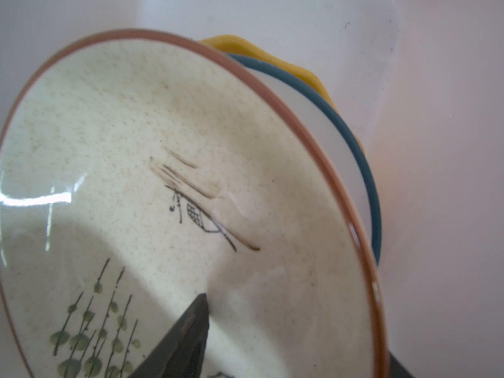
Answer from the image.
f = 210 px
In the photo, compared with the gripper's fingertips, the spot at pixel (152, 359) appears lower.
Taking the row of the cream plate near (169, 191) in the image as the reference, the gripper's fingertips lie below it.
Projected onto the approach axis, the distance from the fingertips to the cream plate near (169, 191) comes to 1.7 cm.
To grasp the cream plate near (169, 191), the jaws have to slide left.
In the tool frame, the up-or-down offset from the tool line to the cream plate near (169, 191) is 4.5 cm up.
